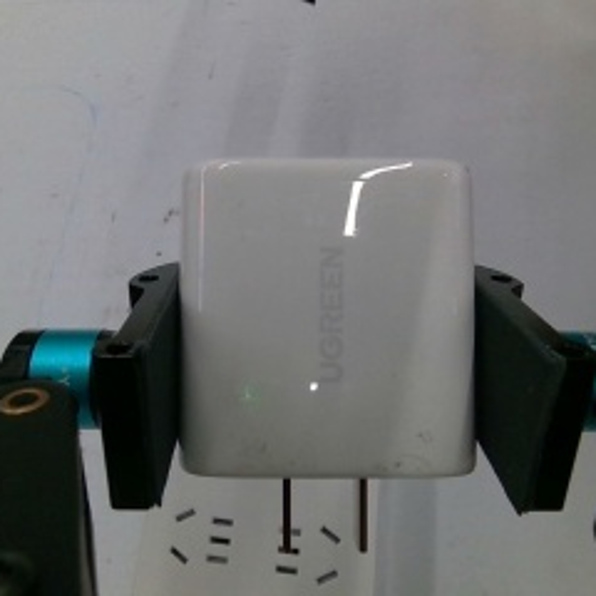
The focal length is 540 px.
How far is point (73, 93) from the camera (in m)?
0.328
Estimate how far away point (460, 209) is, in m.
0.081
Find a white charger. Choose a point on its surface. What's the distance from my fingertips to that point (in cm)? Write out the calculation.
Where the fingertips would meet: at (317, 334), depth ≈ 11.4 cm
White charger: at (326, 291), depth ≈ 7.7 cm
Forward = object depth − fingertip depth = 7.7 − 11.4 = -3.7 cm
Right of the fingertips ≈ -0.2 cm
Down from the fingertips ≈ -0.8 cm
Straight-line distance = √(forward² + right² + down²) = √((-3.7)² + (-0.2)² + (-0.8)²) = 3.8 cm
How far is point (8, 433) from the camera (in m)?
0.062
